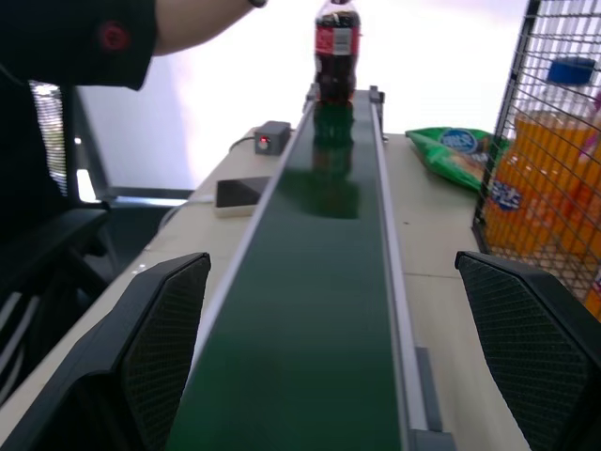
**If I'm looking through this camera, how far away is pixel (x=146, y=350)? Use cm. Answer in JSON.**
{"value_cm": 6.4}

**Quick one: depth of pixel (x=399, y=335)? Use cm. Answer in JSON.**
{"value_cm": 16.6}

**Give the 3D distance separating pixel (x=521, y=197) and pixel (x=277, y=271). Use cm. Answer in JSON.**
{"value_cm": 21.8}

**i need the depth for pixel (x=277, y=271)
Use cm. Answer in JSON.**
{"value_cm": 20.7}

**Distance of pixel (x=133, y=425) from the lens? Use cm. Answer in JSON.**
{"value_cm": 6.0}

